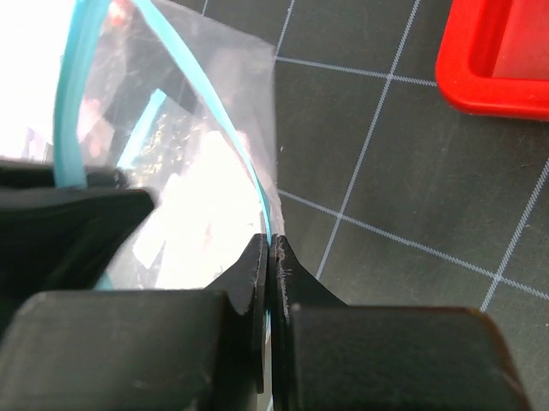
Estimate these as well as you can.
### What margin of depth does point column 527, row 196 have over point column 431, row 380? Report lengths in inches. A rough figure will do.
That's about 7 inches.

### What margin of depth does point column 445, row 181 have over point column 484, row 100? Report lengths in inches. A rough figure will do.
That's about 3 inches.

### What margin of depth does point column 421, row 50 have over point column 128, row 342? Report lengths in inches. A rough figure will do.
That's about 8 inches.

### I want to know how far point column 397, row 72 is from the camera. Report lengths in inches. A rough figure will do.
9 inches.

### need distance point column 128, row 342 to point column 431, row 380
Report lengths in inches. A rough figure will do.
My estimate is 1 inch.

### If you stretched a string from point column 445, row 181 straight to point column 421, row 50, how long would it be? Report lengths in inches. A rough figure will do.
Estimated: 4 inches.

